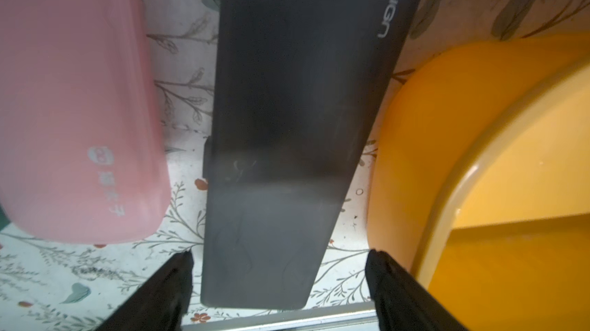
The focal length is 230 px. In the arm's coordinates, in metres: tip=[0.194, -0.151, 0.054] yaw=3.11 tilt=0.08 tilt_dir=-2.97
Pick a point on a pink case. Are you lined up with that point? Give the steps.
Pink case: pixel (60, 89)
Going straight down, the gripper lands at: (283, 220)
Offset right in the picture: about -0.086 m
Offset up in the picture: about 0.063 m
Picture right, in the arm's axes = (cos(yaw), sin(yaw)) = (cos(3.11), sin(3.11)) = (-1.000, 0.032)
Picture up, in the arm's axes = (-sin(yaw), cos(yaw)) = (-0.032, -1.000)
Move = offset right * picture right + offset up * picture up = -0.086 * (-1.000, 0.032) + 0.063 * (-0.032, -1.000) = (0.084, -0.066) m
New position = tip + move = (0.194, -0.151) + (0.084, -0.066) = (0.278, -0.217) m
Length of the move = sqrt(0.084^2 + (-0.066)^2) = 0.107 m
Lined up (within 0.02 m)? 0.107 >= 0.02, so no
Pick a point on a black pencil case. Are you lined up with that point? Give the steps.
Black pencil case: pixel (294, 108)
Going straight down, the gripper lands at: (283, 220)
Offset right in the picture: about 0.005 m
Offset up in the picture: about 0.055 m
Picture right, in the arm's axes = (cos(yaw), sin(yaw)) = (cos(3.11), sin(3.11)) = (-1.000, 0.032)
Picture up, in the arm's axes = (-sin(yaw), cos(yaw)) = (-0.032, -1.000)
Move = offset right * picture right + offset up * picture up = 0.005 * (-1.000, 0.032) + 0.055 * (-0.032, -1.000) = (-0.007, -0.055) m
New position = tip + move = (0.194, -0.151) + (-0.007, -0.055) = (0.187, -0.206) m
Length of the move = sqrt((-0.007)^2 + (-0.055)^2) = 0.055 m
Lined up (within 0.02 m)? 0.055 >= 0.02, so no
